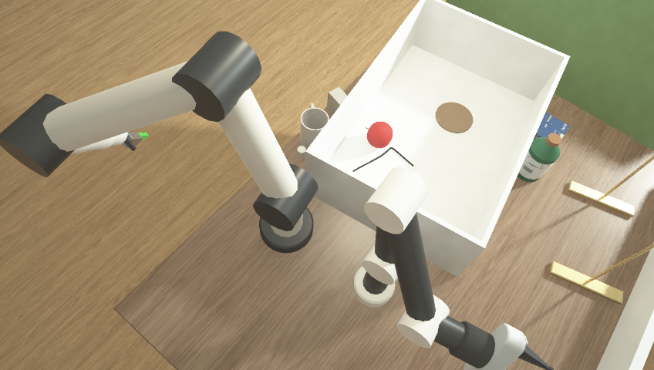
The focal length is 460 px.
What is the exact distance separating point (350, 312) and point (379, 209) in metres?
0.395

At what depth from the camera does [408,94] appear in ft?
4.150

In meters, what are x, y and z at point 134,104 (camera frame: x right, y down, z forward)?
(-0.284, -0.119, 0.681)

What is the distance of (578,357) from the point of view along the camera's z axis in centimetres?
95.2

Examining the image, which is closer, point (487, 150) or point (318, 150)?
point (318, 150)

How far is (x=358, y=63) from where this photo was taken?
2599 mm

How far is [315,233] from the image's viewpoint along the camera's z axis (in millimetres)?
1047

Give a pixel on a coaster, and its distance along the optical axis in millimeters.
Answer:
(453, 117), 1231 millimeters

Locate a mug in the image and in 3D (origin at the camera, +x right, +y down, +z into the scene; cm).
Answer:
(313, 122), at (-3.4, -15.8, 115.5)

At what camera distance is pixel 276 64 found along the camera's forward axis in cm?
255.2

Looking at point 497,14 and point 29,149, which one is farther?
point 497,14

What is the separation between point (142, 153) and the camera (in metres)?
2.211

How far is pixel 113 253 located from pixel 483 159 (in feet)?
5.137

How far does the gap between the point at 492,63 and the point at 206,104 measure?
35.13 inches

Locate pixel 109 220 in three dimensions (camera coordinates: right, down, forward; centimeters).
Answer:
(-95.9, 15.5, 203.4)

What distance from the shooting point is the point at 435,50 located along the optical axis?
1332mm

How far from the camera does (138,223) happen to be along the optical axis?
2036 mm

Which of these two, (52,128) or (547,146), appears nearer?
(52,128)

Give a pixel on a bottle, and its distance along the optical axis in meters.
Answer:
(540, 157), 1.071 meters

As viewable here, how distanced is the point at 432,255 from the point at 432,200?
6.22 inches
